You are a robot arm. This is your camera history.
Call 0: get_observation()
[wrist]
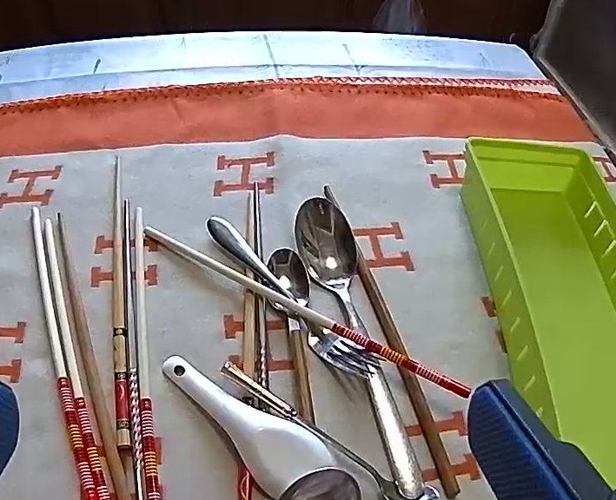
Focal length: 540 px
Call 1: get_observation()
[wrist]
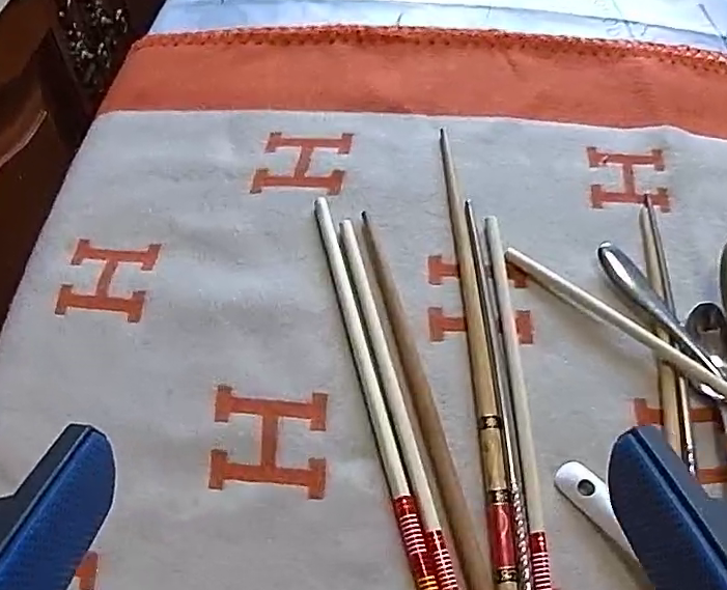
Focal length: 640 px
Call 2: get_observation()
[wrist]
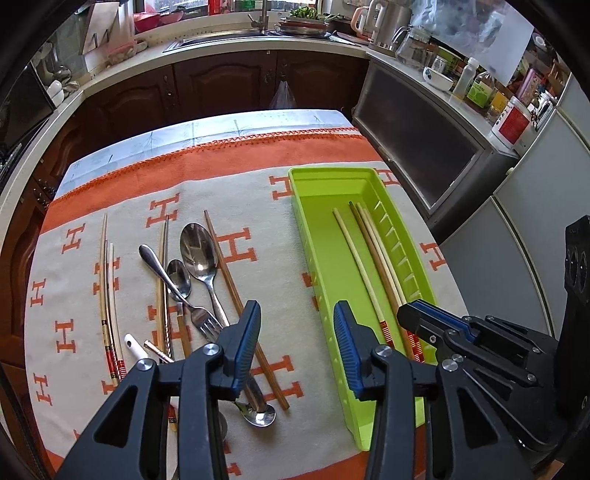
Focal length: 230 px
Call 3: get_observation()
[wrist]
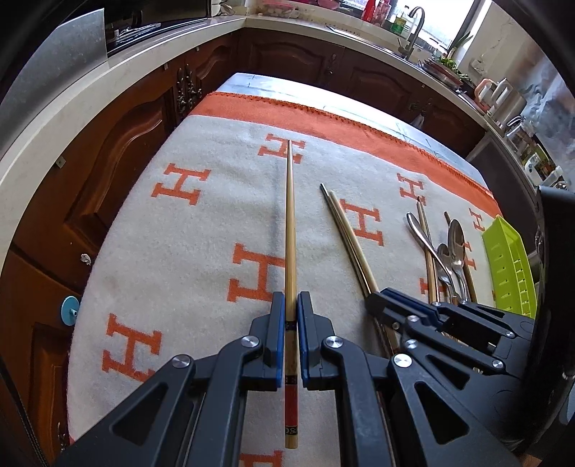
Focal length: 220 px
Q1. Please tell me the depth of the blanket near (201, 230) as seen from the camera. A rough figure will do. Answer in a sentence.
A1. The blanket near (201, 230) lies at roughly 16 cm from the camera.

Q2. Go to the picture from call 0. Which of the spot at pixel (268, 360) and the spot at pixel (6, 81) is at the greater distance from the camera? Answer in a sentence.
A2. Checking the spot at pixel (268, 360) against the spot at pixel (6, 81), the farther from the camera turns out to be the spot at pixel (6, 81).

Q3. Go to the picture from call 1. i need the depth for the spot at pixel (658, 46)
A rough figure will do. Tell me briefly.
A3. The spot at pixel (658, 46) sits 39 cm from the camera.

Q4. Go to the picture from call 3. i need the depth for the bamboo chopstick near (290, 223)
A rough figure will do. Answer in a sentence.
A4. Relative to the camera, the bamboo chopstick near (290, 223) sits at a depth of 16 cm.

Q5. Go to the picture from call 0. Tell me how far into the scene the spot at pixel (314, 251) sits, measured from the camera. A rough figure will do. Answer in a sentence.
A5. The spot at pixel (314, 251) lies at roughly 35 cm from the camera.

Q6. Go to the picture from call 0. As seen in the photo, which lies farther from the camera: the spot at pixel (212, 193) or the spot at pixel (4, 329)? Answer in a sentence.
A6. Depth comparison of the spot at pixel (212, 193) and the spot at pixel (4, 329): the farther is the spot at pixel (212, 193).

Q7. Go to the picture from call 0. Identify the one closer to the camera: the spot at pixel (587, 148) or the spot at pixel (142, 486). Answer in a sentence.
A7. Weighing the spot at pixel (587, 148) against the spot at pixel (142, 486) for camera distance, the nearer is the spot at pixel (142, 486).

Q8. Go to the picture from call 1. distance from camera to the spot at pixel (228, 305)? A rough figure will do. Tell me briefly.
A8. The spot at pixel (228, 305) sits 28 cm from the camera.

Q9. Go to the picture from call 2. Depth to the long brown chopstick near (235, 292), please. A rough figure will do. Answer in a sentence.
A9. The long brown chopstick near (235, 292) lies at roughly 22 cm from the camera.

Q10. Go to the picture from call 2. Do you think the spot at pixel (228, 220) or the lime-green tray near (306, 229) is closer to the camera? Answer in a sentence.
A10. Of the spot at pixel (228, 220) and the lime-green tray near (306, 229), the shallower in depth is the lime-green tray near (306, 229).

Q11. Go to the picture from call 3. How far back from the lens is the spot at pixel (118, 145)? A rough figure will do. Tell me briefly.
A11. The depth of the spot at pixel (118, 145) is 21 cm.

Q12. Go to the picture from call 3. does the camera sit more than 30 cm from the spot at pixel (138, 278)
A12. Nope

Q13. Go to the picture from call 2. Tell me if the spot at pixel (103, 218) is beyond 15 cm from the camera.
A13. Yep

